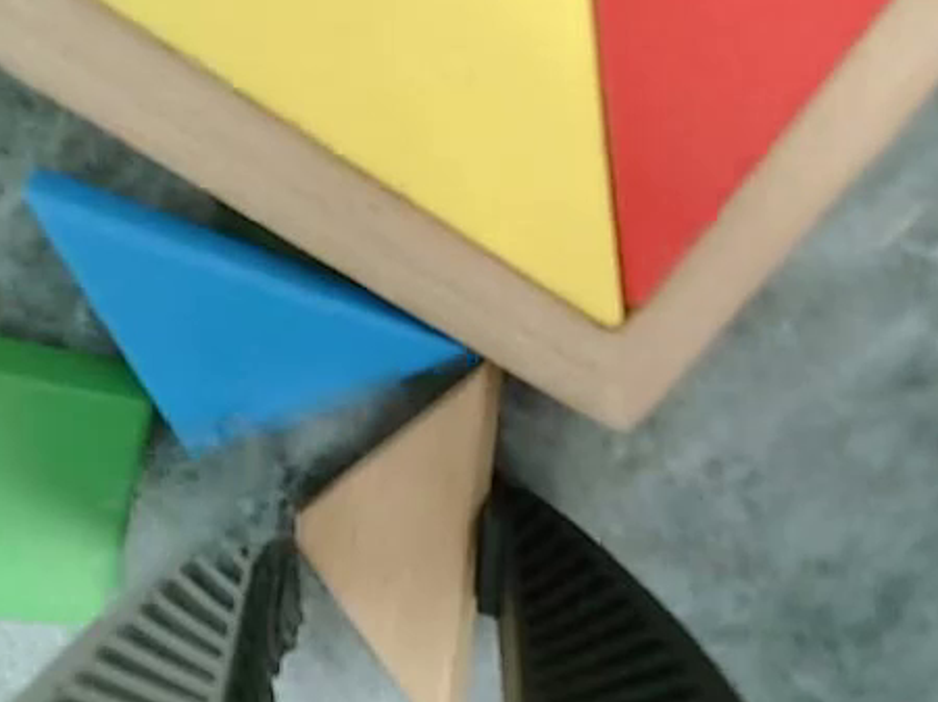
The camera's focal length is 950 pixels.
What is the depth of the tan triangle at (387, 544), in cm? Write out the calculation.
Real size ≈ 2.2 cm
Edge pixels: (297, 534), (475, 554)
Size in pixels = sqrt((475 - 297)^2 + (554 - 534)^2) = 179 px
Distance = focal length * real size / size in pixels = 950 * 2.2 / 179 = 11.7 cm
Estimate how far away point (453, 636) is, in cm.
11.3
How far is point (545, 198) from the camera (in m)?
0.087
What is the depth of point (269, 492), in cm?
11.5
